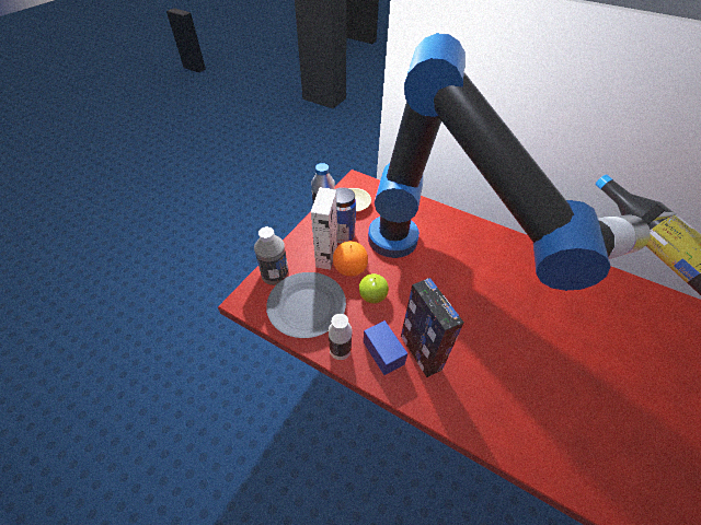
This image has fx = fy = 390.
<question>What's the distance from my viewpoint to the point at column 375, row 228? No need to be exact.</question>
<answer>about 37in</answer>
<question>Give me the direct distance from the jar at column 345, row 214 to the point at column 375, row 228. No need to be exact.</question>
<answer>about 4in</answer>
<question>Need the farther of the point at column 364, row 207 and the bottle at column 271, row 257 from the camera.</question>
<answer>the point at column 364, row 207</answer>
